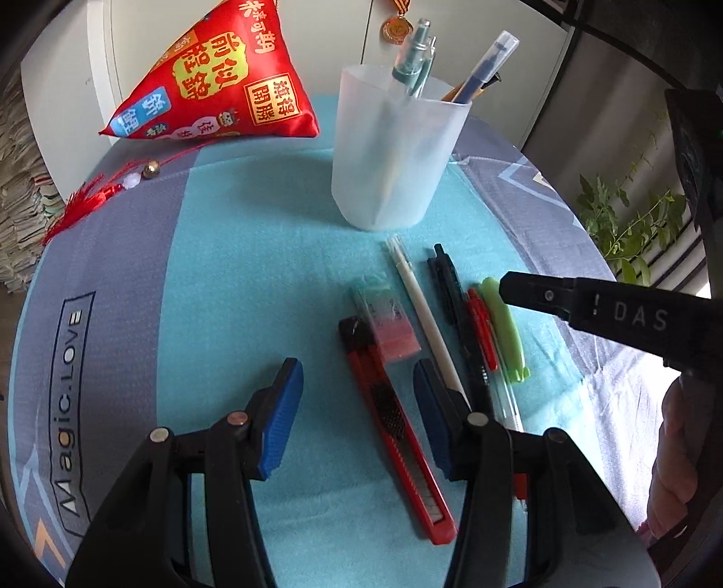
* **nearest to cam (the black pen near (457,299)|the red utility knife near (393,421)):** The red utility knife
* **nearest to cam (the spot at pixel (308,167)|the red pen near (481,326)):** The red pen near (481,326)
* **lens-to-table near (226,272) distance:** 147 mm
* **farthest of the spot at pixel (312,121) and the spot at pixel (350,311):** The spot at pixel (312,121)
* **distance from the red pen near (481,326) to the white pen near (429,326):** 30 mm
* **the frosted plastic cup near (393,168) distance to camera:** 142 mm
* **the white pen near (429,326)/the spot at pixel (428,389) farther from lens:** The white pen near (429,326)
